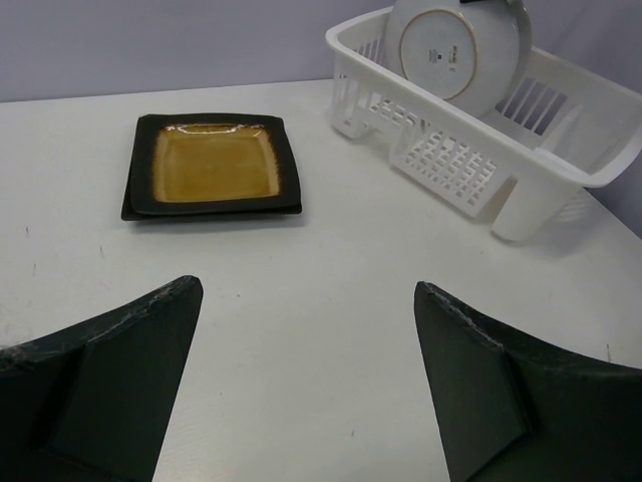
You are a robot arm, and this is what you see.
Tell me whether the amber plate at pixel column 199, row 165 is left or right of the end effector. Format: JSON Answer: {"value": "left"}
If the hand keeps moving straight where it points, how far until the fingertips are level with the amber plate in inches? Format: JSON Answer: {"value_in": 12.8}
